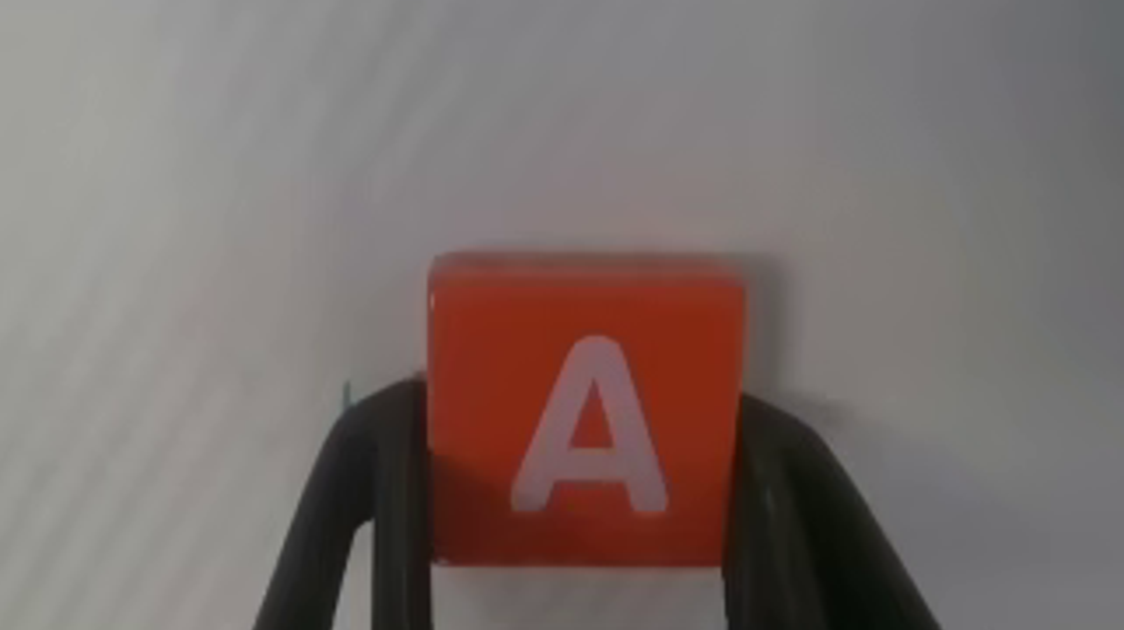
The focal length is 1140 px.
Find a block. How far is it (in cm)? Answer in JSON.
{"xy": [586, 344], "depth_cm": 11.0}
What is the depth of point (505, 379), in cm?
11.2
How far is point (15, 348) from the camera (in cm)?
12.4
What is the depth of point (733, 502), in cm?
11.3
